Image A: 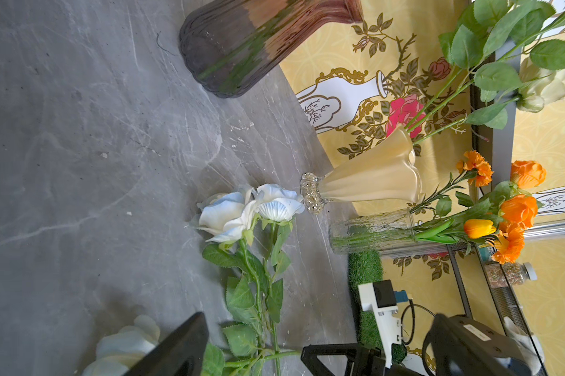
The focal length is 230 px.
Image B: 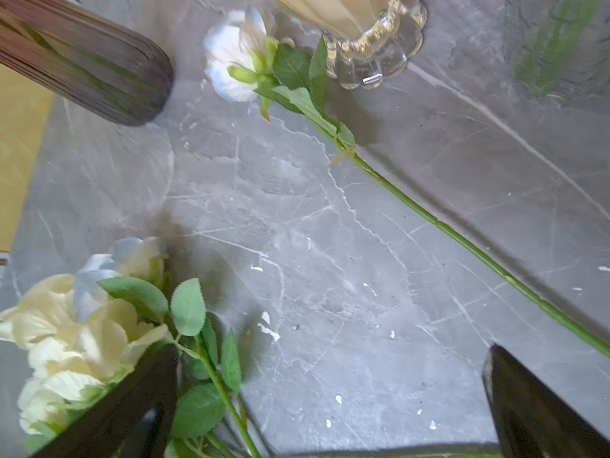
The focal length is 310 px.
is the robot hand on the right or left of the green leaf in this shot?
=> right
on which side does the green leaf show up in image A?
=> right
